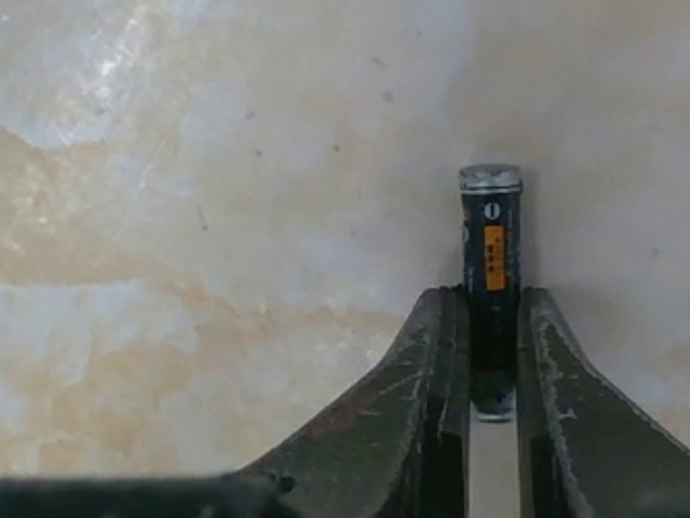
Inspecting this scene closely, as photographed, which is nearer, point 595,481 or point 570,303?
point 595,481

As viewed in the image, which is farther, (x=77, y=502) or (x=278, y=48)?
(x=278, y=48)

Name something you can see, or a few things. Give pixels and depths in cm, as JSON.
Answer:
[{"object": "slim dark battery", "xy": [487, 222], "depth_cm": 14.1}]

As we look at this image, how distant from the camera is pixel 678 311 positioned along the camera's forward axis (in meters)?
0.145

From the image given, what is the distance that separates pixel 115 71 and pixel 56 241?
0.031 meters

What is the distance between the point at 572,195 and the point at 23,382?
0.101m

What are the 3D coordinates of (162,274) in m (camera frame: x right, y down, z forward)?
(-0.030, 0.002, 0.163)

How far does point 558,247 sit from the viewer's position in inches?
5.82

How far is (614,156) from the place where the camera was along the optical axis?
14.3cm

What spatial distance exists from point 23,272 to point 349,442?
0.327 feet

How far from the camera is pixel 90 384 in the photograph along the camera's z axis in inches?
6.67

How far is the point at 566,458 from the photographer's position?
0.256ft

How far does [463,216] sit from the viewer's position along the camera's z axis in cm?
14.4

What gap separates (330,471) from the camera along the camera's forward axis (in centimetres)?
7.8

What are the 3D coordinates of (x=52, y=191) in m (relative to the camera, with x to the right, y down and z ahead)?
(-0.049, -0.012, 0.165)

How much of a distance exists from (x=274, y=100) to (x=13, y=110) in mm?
45

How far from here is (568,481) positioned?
0.236 ft

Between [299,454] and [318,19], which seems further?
[318,19]
